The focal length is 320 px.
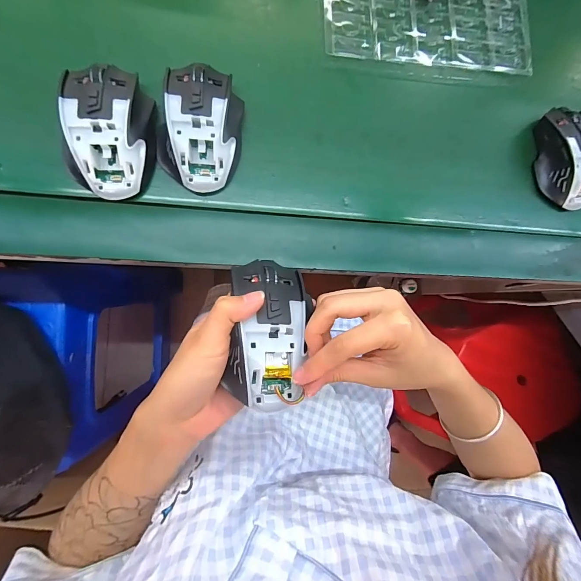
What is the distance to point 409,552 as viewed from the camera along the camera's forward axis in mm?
244

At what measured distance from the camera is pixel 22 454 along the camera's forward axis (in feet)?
1.39

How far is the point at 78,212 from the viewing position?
0.28 metres

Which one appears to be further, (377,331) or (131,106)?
(131,106)

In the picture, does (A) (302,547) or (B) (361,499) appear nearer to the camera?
(A) (302,547)

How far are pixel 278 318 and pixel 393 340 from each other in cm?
8.0

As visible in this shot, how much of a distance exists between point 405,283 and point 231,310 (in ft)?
2.21

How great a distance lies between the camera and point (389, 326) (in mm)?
203

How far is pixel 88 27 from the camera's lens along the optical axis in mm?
617

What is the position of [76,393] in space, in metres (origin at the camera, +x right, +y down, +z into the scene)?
(-0.313, 0.149, 0.493)

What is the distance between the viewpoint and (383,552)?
23.5 centimetres

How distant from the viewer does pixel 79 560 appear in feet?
0.94

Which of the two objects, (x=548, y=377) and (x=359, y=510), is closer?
(x=359, y=510)

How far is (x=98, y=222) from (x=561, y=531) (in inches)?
18.48

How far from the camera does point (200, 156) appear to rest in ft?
0.96

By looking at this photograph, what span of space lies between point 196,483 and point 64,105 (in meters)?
0.32

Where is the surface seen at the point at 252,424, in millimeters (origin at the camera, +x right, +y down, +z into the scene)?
(-38, 136, 341)

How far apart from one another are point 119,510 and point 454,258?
0.38 meters

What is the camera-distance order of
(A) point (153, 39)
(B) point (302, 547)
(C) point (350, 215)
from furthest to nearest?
(A) point (153, 39), (C) point (350, 215), (B) point (302, 547)

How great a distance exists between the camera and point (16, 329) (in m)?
0.44

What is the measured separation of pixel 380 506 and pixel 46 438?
42.0 cm

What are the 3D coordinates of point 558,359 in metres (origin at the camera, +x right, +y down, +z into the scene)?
(0.553, 0.140, 0.647)

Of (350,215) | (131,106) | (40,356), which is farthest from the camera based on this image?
(40,356)
